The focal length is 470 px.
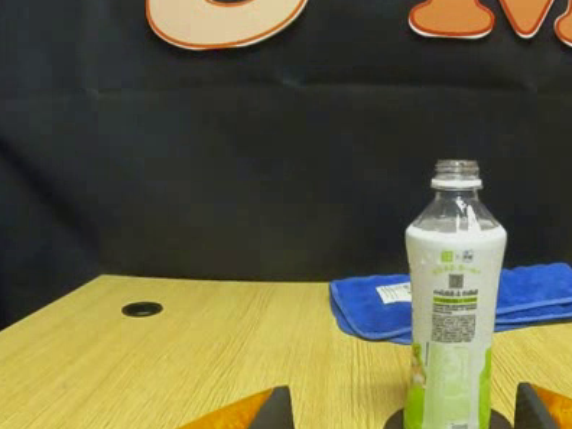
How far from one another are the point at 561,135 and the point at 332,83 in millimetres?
331

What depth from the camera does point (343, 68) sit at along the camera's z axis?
1.906 feet

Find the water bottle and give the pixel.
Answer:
(454, 308)

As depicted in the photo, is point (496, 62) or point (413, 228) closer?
point (413, 228)

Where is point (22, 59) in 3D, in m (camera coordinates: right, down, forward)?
(-0.468, -0.280, 0.655)

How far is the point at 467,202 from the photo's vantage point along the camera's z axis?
0.249 metres

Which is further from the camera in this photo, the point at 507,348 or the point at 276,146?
the point at 276,146

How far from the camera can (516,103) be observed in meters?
0.549

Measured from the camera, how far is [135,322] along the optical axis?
21.58 inches

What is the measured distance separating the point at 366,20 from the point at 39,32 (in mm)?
541

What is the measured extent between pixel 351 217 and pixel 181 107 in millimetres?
301

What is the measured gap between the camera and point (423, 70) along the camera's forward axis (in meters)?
0.561

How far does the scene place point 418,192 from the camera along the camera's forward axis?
0.607 m

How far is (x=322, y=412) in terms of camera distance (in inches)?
13.54

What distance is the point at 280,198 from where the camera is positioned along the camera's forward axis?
2.112 feet

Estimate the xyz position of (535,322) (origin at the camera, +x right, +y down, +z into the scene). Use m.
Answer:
(0.276, 0.145, 0.456)

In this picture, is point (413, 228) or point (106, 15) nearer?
point (413, 228)

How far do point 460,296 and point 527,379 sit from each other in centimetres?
19.6
